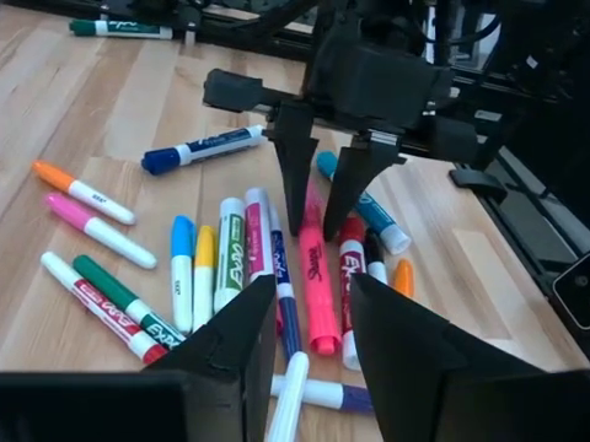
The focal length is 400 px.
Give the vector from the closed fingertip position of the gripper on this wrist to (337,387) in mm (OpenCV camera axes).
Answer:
(16, 66, 96)

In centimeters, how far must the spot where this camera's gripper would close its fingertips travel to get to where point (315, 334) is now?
12.7

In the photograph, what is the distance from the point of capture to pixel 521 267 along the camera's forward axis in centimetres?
34.2

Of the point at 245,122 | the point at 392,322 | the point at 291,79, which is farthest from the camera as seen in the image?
the point at 291,79

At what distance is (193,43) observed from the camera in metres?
0.517

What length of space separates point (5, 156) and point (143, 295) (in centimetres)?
16.5

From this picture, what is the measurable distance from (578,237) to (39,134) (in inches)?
95.97

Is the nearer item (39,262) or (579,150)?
(39,262)

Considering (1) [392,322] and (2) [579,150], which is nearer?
(1) [392,322]

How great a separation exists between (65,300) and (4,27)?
393 mm

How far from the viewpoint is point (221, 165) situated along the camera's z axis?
13.47 inches

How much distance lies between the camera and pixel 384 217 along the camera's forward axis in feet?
1.036

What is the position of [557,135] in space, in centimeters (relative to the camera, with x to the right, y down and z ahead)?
(147.2, -47.9, 227.7)

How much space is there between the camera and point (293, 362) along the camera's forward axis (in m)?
0.204

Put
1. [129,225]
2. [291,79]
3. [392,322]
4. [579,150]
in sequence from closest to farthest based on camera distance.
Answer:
[392,322]
[129,225]
[291,79]
[579,150]

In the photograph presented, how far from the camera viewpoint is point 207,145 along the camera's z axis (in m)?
0.332

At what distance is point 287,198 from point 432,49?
129 mm

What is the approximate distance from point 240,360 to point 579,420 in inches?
1.66

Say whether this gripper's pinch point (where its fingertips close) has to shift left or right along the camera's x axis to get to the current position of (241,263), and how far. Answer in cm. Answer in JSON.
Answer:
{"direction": "left", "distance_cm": 4.0}

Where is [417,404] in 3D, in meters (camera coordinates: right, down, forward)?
(0.021, 0.032, 0.069)

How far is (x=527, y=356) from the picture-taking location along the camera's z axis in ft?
0.881

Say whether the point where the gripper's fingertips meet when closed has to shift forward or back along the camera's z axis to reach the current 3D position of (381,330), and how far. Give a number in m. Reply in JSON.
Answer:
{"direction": "back", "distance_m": 0.026}

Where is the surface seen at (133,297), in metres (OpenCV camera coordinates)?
(-0.089, 0.042, 0.215)

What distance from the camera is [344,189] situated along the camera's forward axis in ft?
0.923

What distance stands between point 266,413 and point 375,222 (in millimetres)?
243

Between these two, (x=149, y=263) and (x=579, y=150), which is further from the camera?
(x=579, y=150)

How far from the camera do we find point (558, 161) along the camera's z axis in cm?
226.5
